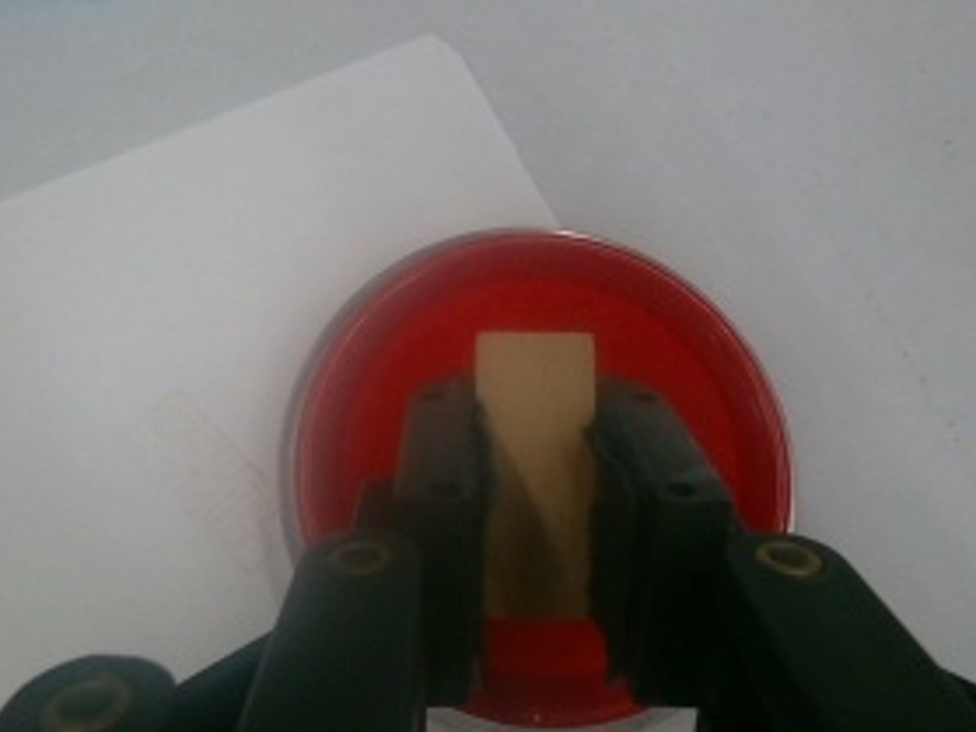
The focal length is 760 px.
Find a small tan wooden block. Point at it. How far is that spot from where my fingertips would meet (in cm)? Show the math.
Where the fingertips would meet: pixel (527, 464), depth ≈ 11.2 cm
Small tan wooden block: pixel (533, 366), depth ≈ 9.4 cm
Ahead = object depth − fingertip depth = 9.4 − 11.2 = -1.8 cm
Right of the fingertips ≈ -0.1 cm
Down from the fingertips ≈ -1.3 cm
Distance = √(ahead² + right² + down²) = √((-1.8)² + (-0.1)² + (-1.3)²) = 2.2 cm
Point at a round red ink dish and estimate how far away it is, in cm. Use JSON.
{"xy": [501, 281], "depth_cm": 12.3}
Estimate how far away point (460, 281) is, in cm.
12.1
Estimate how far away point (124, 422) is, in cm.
12.3
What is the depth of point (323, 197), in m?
0.137
